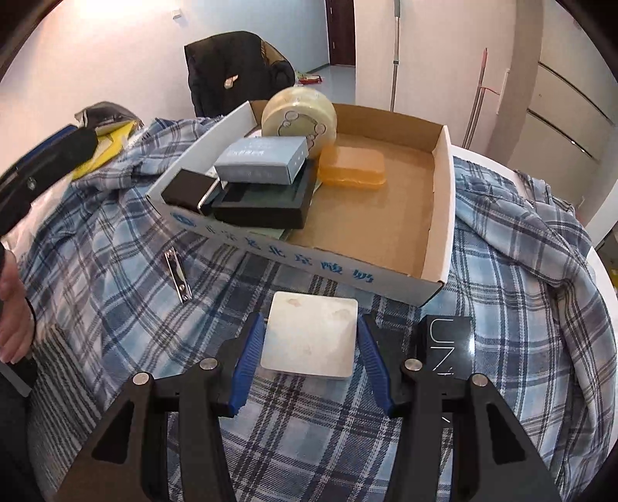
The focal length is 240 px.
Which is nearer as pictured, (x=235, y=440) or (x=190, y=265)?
(x=235, y=440)

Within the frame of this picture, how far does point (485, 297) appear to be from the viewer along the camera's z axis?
14.0 cm

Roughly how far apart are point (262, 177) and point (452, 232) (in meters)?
0.14

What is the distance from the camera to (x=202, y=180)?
162mm

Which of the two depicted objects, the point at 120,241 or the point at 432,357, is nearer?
the point at 432,357

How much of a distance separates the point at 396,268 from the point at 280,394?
11.2 centimetres

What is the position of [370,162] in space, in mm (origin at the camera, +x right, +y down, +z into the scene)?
(54, -83, 191)

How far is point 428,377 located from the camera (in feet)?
0.22

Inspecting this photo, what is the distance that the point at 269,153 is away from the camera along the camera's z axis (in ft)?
0.55

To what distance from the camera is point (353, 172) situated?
189mm

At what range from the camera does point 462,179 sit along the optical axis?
0.20m

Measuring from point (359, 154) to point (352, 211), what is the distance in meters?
0.06

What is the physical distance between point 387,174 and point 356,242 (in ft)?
0.28

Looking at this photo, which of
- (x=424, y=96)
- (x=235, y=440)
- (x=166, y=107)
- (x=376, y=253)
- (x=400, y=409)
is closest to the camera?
(x=400, y=409)

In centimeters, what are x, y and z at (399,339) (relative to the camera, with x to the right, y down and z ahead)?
(5.7, 5.1, 13.4)

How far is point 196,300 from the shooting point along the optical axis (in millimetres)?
159

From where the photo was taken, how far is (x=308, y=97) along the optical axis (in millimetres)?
173

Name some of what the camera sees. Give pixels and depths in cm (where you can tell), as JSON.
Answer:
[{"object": "orange soap-like block", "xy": [352, 167], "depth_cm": 18.8}, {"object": "plaid cloth", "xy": [116, 294], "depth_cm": 15.4}, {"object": "white square tile", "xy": [311, 340], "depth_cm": 11.9}, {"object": "round white table", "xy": [603, 270]}, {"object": "black tray", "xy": [263, 203], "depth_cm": 15.9}, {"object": "grey-blue carton", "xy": [261, 160], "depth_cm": 16.2}]
